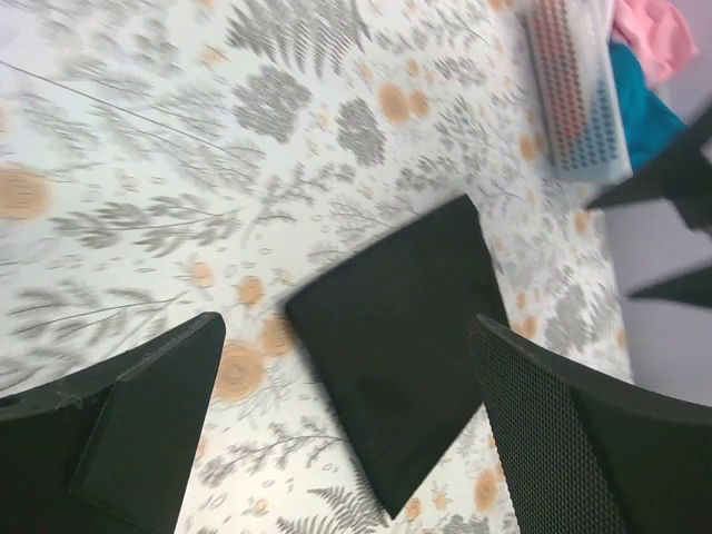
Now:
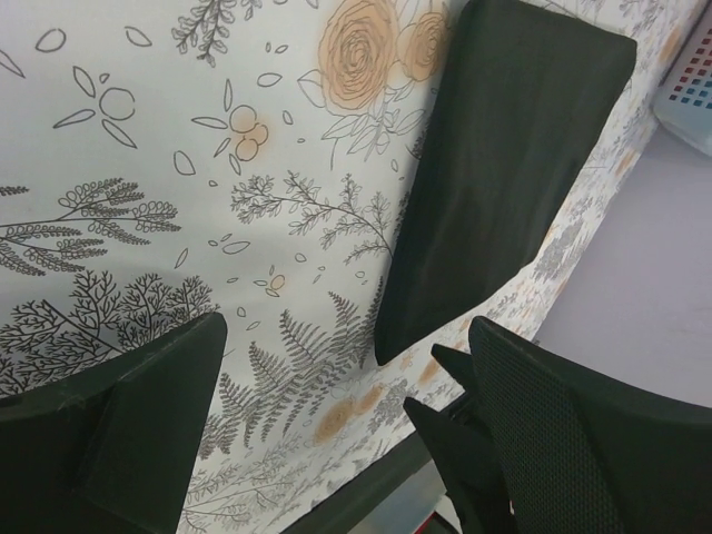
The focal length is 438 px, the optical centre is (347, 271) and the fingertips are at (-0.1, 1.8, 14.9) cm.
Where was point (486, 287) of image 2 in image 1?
[454, 421]
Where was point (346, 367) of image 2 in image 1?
[369, 532]
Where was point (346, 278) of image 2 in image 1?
[316, 475]
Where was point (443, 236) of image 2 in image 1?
[369, 413]
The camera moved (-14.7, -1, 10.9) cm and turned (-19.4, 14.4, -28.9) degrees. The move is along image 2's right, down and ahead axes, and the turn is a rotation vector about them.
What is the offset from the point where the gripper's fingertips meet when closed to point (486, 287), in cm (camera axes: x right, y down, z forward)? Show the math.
Same point in image 1: (454, 421)
Lens distortion: small
With the camera's turn undone = (454, 421) rotated by (19.4, -14.4, 28.9) degrees = (299, 275)
Disparity in x = 299 - 486 = -187 px
Pixels from centre = 299 - 347 = -48 px
Depth = (focal length * move right - pixels from centre * move ahead) / disparity = (438 * (-14.7) - (-48) * 10.9) / (-187) = (-6438.6 - (-523.2)) / (-187) = -5915.4 / (-187) = 31.6 cm
Right of the camera = (x - centre x) * depth / focal length = (486 - 347) * 31.6 / 438 = 10.0 cm
Down from the camera = (y - centre y) * depth / focal length = (287 - 271) * 31.6 / 438 = 1.2 cm
From the fingertips = (right, down, depth) - fingertips = (10.0, 1.2, 31.6) - (-0.1, 1.8, 14.9) = (10.1, -0.6, 16.7) cm
Is that point where the fingertips would close? no
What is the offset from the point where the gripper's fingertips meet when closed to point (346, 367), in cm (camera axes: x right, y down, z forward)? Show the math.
Same point in image 1: (369, 532)
Lens distortion: small
With the camera's turn undone = (369, 532) rotated by (19.4, -14.4, 28.9) degrees = (180, 326)
Disparity in x = 180 - 346 = -166 px
Pixels from centre = 180 - 347 = -167 px
Depth = (focal length * move right - pixels from centre * move ahead) / disparity = (438 * (-14.7) - (-167) * 10.9) / (-166) = (-6438.6 - (-1820.3)) / (-166) = -4618.3 / (-166) = 27.8 cm
Right of the camera = (x - centre x) * depth / focal length = (346 - 347) * 27.8 / 438 = -0.1 cm
Down from the camera = (y - centre y) * depth / focal length = (367 - 271) * 27.8 / 438 = 6.1 cm
From the fingertips = (right, down, depth) - fingertips = (-0.1, 6.1, 27.8) - (-0.1, 1.8, 14.9) = (0.0, 4.3, 12.9) cm
Is that point where the fingertips would close? no
